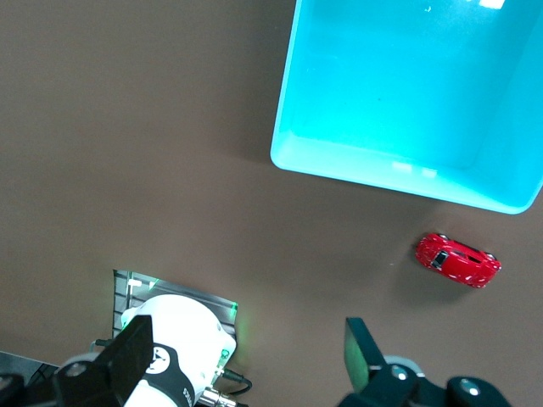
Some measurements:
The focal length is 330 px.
### I'm about to grab the car. How wide is it (centimeters)?
Around 4.6 cm

### Can you measure the blue box at pixel (410, 97) to the car at pixel (462, 263) (centimeters)?
Around 21.1 cm

### Figure out the length of the car. Report lengths in centimeters.
Around 10.0 cm

### Find the distance between the blue box and the camera. Report lengths in centimeters.
Around 36.0 cm

